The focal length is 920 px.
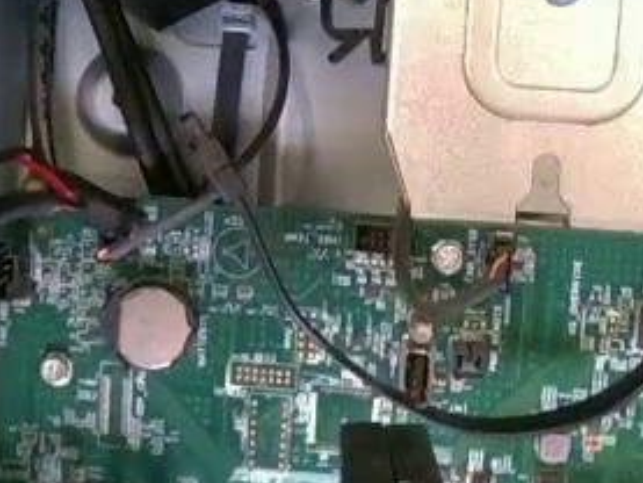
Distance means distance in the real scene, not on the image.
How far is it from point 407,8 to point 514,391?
0.393 feet

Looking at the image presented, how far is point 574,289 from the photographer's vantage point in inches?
8.69

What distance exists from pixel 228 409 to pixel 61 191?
0.07 metres

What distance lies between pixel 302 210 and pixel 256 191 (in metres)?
0.02

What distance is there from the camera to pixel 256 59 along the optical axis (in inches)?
9.28

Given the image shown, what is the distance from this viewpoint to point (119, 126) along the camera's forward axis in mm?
240

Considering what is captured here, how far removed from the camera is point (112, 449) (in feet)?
0.77

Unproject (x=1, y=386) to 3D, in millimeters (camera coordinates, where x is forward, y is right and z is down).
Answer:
(234, -82, 37)

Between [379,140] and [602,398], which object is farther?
[379,140]

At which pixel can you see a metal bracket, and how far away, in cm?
[560,80], 13.4 cm

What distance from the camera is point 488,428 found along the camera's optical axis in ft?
0.69

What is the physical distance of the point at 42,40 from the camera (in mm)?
234

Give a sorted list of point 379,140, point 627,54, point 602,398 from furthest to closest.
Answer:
point 379,140 > point 602,398 > point 627,54

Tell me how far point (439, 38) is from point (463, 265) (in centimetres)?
9.6

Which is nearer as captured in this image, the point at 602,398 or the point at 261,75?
the point at 602,398

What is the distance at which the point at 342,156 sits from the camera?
0.23 metres

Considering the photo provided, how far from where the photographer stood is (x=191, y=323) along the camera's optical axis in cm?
22.5

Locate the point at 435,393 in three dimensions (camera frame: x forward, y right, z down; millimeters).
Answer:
(226, 28, 37)
